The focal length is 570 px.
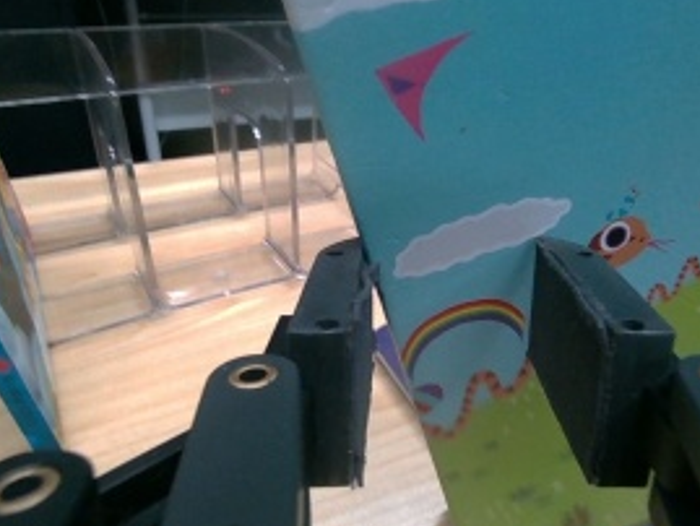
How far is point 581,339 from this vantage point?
79mm

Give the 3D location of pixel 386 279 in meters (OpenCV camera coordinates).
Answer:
(0.008, 0.003, 0.112)

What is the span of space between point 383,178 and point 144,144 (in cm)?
192.6

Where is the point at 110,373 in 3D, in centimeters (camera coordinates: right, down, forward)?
(-11.1, 5.2, 27.5)

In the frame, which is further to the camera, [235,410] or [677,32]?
[677,32]

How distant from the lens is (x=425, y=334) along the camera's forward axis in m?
0.124

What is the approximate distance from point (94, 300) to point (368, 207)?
0.263 meters

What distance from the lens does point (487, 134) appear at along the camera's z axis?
10.1 centimetres

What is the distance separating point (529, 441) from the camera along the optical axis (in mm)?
152

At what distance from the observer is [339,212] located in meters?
0.425

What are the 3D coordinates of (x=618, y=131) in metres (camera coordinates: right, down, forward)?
(0.054, -0.027, 0.109)

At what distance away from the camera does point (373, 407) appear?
25.5cm

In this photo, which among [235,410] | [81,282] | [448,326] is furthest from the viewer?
[81,282]

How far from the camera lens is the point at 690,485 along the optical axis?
0.062 metres

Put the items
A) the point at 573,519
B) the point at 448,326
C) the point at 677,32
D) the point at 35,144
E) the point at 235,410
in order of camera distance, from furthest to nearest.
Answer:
the point at 35,144 → the point at 573,519 → the point at 448,326 → the point at 677,32 → the point at 235,410

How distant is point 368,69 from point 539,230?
0.051m

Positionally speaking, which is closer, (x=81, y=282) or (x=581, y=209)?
(x=581, y=209)

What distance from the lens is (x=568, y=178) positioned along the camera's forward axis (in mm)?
112

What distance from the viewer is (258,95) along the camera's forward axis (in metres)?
0.325

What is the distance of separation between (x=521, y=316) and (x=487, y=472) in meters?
0.053

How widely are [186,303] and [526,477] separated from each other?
0.716 ft

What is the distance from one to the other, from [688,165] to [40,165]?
1818mm

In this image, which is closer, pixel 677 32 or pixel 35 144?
pixel 677 32
